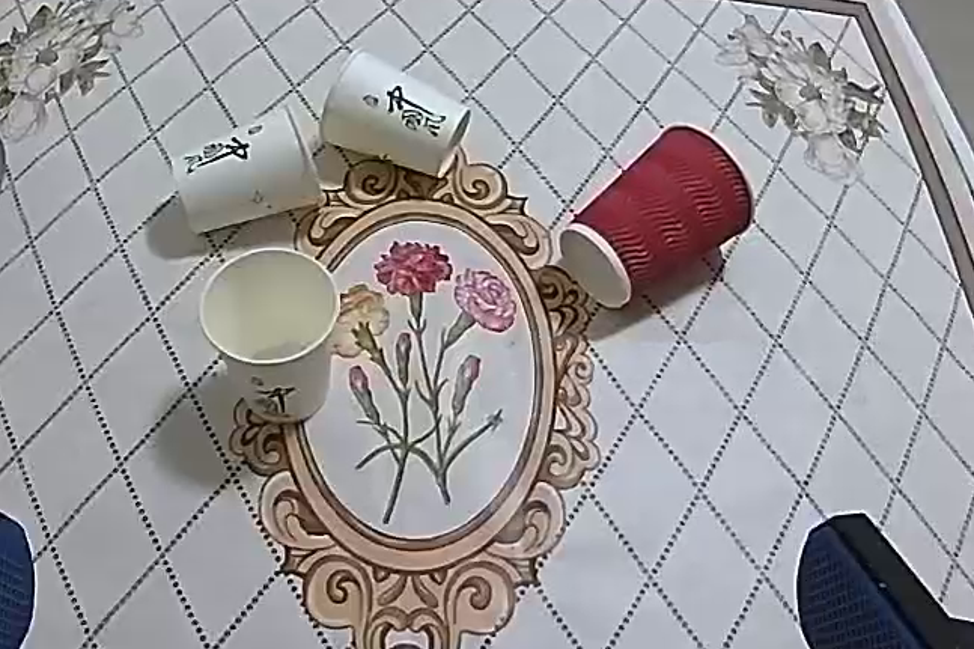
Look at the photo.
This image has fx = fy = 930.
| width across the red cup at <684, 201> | 72 mm |
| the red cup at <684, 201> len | 126 mm |
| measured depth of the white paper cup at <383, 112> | 617 mm |
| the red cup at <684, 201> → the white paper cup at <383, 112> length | 206 mm |
